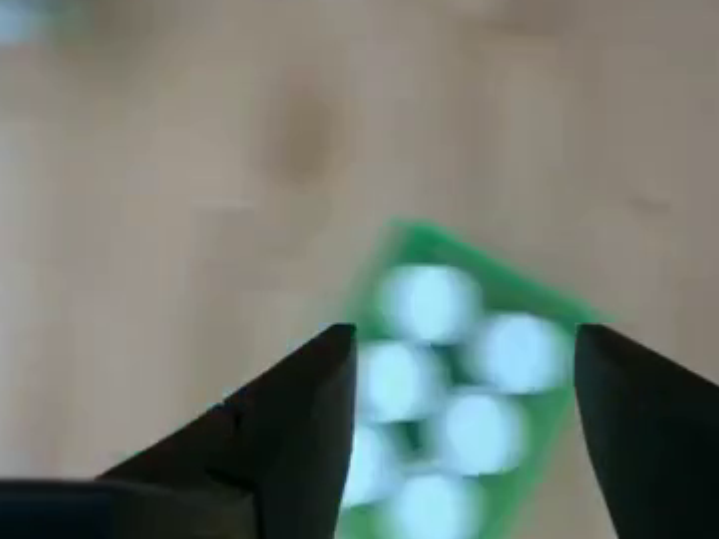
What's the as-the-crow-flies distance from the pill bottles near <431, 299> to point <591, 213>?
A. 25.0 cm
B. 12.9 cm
B
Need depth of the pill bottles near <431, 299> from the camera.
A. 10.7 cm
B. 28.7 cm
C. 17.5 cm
B
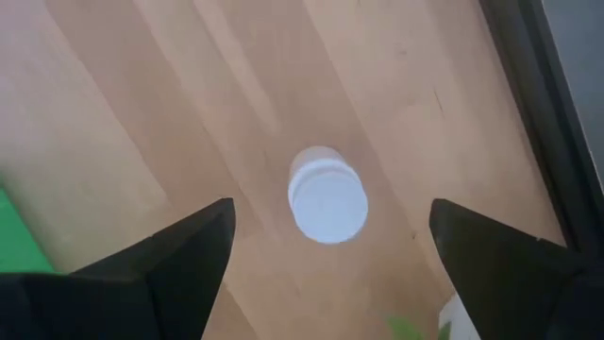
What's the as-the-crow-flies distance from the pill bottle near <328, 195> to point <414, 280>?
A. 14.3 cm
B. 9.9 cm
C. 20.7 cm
A
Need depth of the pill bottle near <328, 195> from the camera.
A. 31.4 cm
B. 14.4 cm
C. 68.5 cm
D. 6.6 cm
B
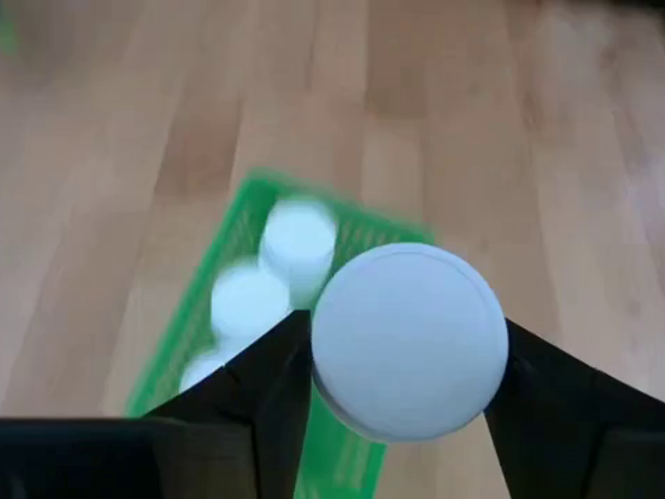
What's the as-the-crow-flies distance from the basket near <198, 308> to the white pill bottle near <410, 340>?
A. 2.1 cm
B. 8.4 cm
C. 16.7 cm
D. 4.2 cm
C
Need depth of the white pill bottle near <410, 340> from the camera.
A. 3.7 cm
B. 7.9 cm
B
